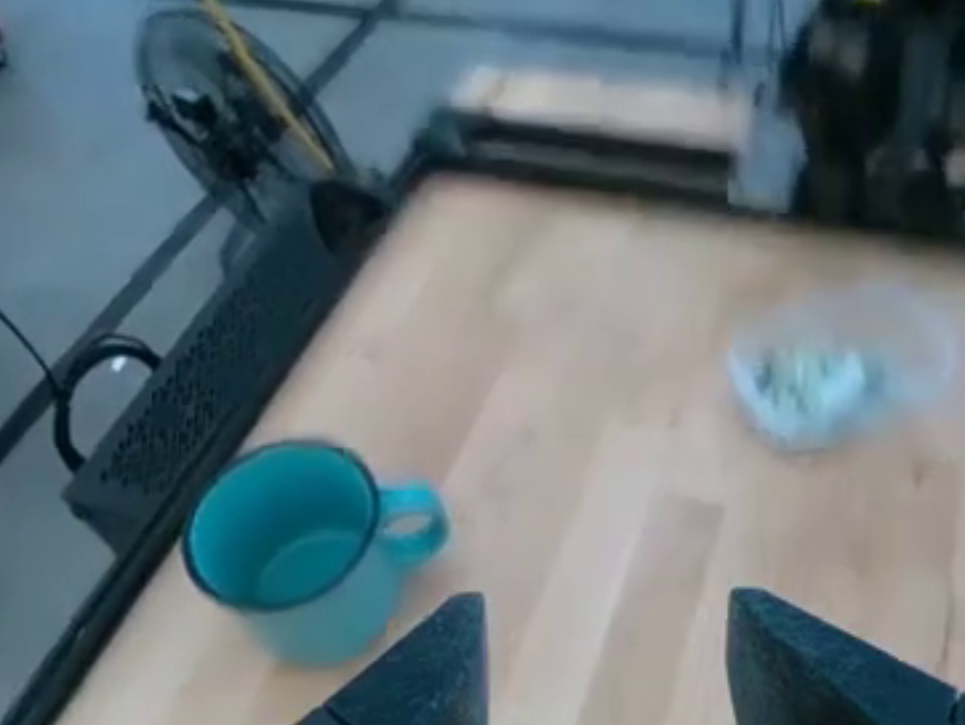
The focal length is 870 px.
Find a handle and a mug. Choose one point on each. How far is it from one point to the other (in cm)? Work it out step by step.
Handle: pixel (411, 499), depth ≈ 50.5 cm
Mug: pixel (297, 553), depth ≈ 54.0 cm
Gap in the image plane ≈ 8.4 cm
Depth gap = 54.0 - 50.5 = 3.5 cm
Distance = √(gap in the image plane² + depth gap²) = √(8.4² + 3.5²) = 9.1 cm
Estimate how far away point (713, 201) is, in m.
0.74
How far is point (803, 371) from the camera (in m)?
0.60
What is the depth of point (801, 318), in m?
0.64
